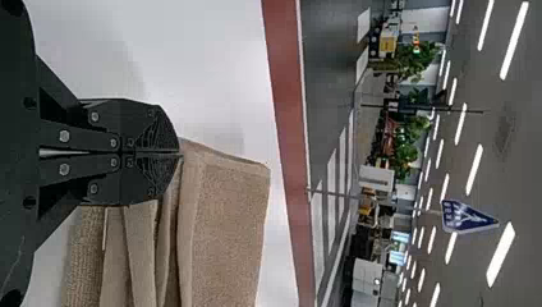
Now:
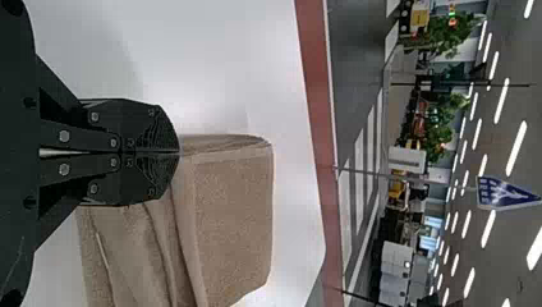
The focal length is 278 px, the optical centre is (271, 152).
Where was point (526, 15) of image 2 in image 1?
[479, 48]
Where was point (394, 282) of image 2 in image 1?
[365, 299]
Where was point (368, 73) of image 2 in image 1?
[340, 95]
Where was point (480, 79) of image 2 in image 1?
[440, 105]
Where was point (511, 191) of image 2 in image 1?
[472, 214]
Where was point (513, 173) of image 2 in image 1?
[472, 192]
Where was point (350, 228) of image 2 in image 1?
[323, 247]
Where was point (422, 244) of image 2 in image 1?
[391, 259]
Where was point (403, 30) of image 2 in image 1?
[372, 54]
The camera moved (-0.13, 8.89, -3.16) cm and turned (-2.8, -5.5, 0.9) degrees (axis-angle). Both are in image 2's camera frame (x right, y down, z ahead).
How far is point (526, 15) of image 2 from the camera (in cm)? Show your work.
Match in image 1: (479, 48)
Lens distortion: small
Corrected for the turn = (479, 48) rotated by (2.8, 5.5, -0.9) degrees = (527, 19)
Disparity in y = 19 - 15 = 4 px, too small to triangulate
Depth ≈ 626.7 cm
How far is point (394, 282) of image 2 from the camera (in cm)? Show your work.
Match in image 1: (365, 299)
Lens distortion: small
Corrected for the turn = (365, 299) rotated by (2.8, 5.5, -0.9) degrees = (395, 286)
Disparity in y = 286 - 282 = 4 px, too small to triangulate
Depth ≈ 725.8 cm
